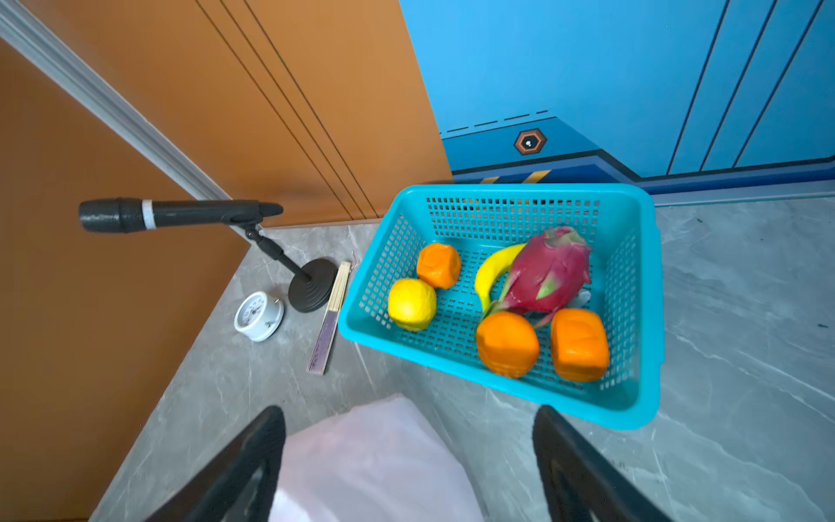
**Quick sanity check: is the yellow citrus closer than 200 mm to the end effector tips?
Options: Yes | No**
No

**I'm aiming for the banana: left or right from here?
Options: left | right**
right

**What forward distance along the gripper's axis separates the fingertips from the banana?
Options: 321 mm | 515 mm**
321 mm

